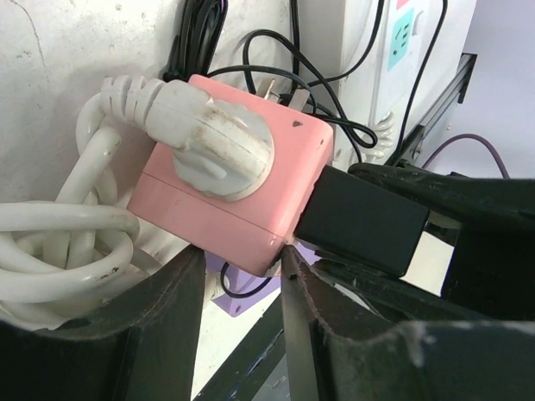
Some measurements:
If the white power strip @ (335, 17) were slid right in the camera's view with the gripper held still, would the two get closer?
no
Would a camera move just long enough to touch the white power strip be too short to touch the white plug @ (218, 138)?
no
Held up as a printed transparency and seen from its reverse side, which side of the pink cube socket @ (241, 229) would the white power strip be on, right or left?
left
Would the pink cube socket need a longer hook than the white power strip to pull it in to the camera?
no
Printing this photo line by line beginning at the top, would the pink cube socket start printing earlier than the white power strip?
no
